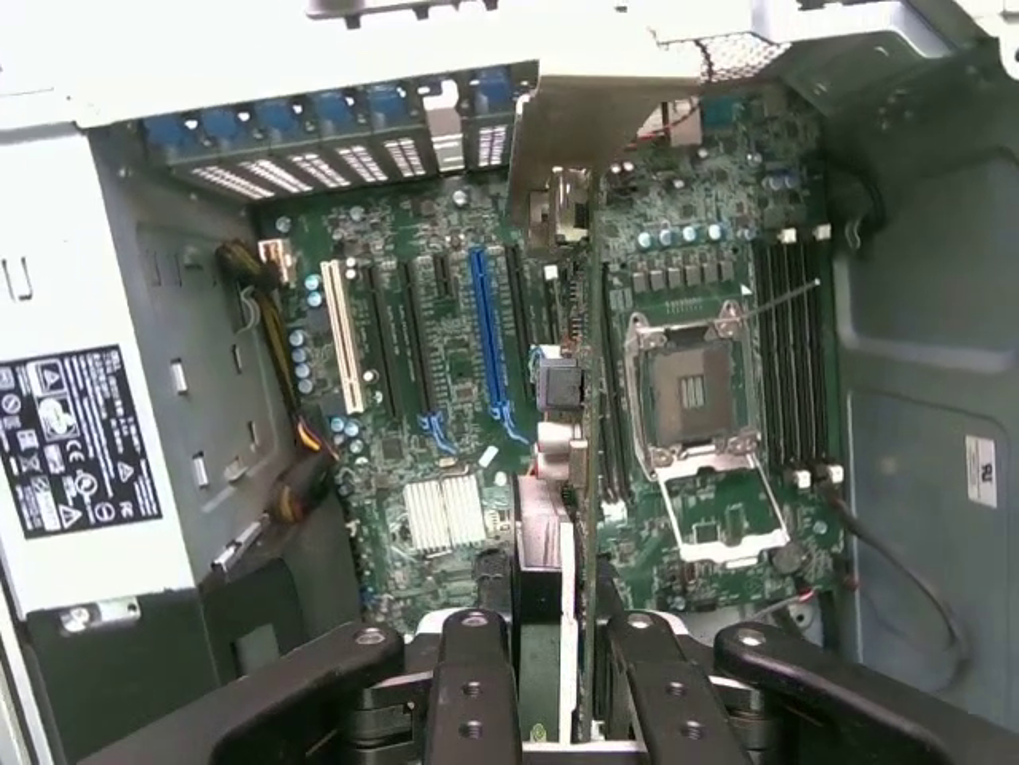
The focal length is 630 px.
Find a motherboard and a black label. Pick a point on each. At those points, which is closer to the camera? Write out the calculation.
Motherboard: pixel (430, 325), depth ≈ 36.4 cm
Black label: pixel (72, 447), depth ≈ 22.1 cm
Compare the depths: 22.1 < 36.4
Closer: black label
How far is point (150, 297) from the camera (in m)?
0.232
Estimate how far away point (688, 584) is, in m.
0.389
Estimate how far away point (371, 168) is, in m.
0.307
